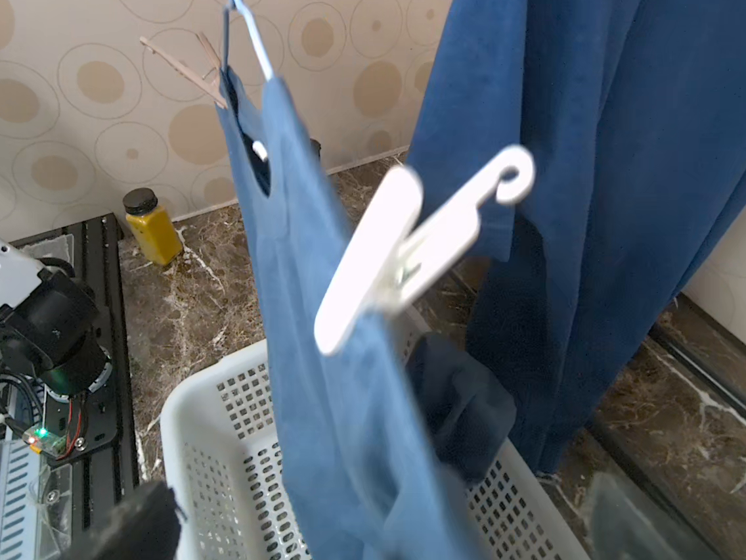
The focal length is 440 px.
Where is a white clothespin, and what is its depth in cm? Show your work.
Pixel: (394, 263)
Edge pixels: (373, 197), (444, 272)
Size in the image = √((444 − 373)² + (272 − 197)²) = 103 px
Real size ≈ 3.2 cm
Distance from the camera = focal length × real size / size in the image = 440 × 3.2 / 103 = 13.7 cm
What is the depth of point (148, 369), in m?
0.552
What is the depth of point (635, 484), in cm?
44.2
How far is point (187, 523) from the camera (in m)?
0.337
